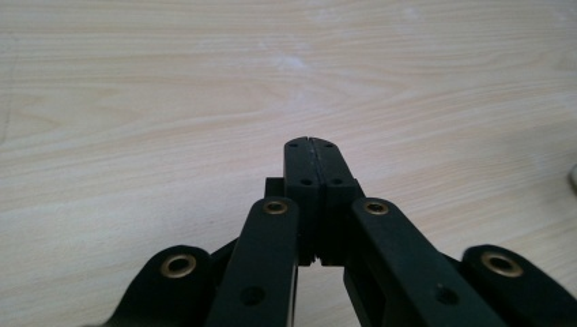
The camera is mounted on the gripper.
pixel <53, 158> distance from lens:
6.0 inches
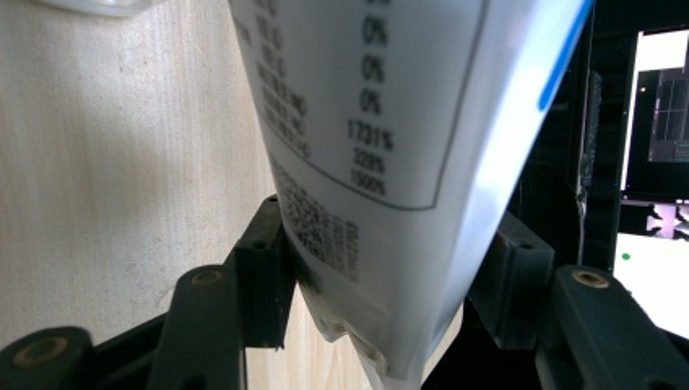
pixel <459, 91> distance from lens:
1.6 inches
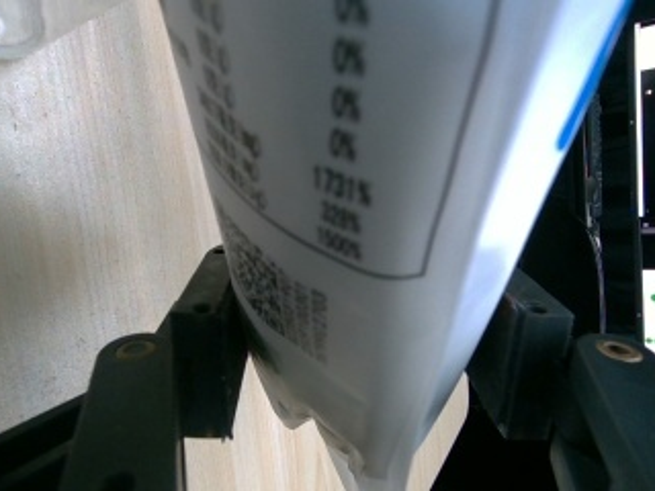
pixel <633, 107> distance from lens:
50.5 inches
